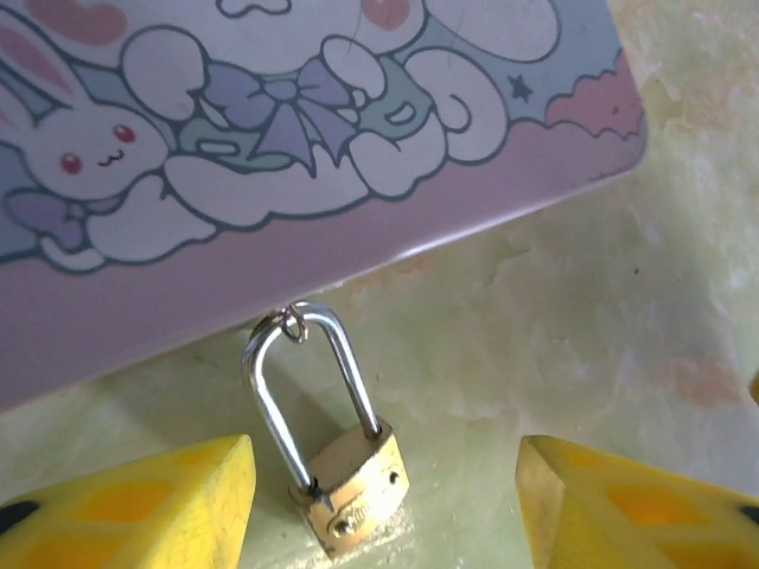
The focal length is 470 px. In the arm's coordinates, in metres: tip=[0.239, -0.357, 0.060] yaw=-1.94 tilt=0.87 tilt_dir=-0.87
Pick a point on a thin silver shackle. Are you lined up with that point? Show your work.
Thin silver shackle: pixel (301, 313)
Where the gripper would land if it went straight down: (307, 418)
Offset right in the image ≈ -0.018 m
Offset up in the image ≈ 0.023 m
Image right, in the arm's axes = (cos(yaw), sin(yaw)) = (cos(-1.94), sin(-1.94)) = (-0.361, -0.933)
Image up, in the arm's axes = (-sin(yaw), cos(yaw)) = (0.933, -0.361)
Move = offset right * image right + offset up * image up = -0.018 * (-0.361, -0.933) + 0.023 * (0.933, -0.361) = (0.028, 0.008) m
Target = tip + move = (0.239, -0.357) + (0.028, 0.008) = (0.267, -0.349) m
Length of the move = sqrt(0.028^2 + 0.008^2) = 0.029 m
Lined up (within 0.02 m)? 0.029 >= 0.02, so no
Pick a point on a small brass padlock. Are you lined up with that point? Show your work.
Small brass padlock: pixel (351, 486)
Where the gripper would land if it went straight down: (307, 418)
Offset right in the image ≈ 0.005 m
Offset up in the image ≈ -0.015 m
Image right, in the arm's axes = (cos(yaw), sin(yaw)) = (cos(-1.94), sin(-1.94)) = (-0.361, -0.933)
Image up, in the arm's axes = (-sin(yaw), cos(yaw)) = (0.933, -0.361)
Move = offset right * image right + offset up * image up = 0.005 * (-0.361, -0.933) + (-0.015) * (0.933, -0.361) = (-0.016, 0.001) m
Target = tip + move = (0.239, -0.357) + (-0.016, 0.001) = (0.223, -0.356) m
Length of the move = sqrt((-0.016)^2 + 0.001^2) = 0.016 m
Lined up (within 0.02 m)? 0.016 < 0.02, so yes
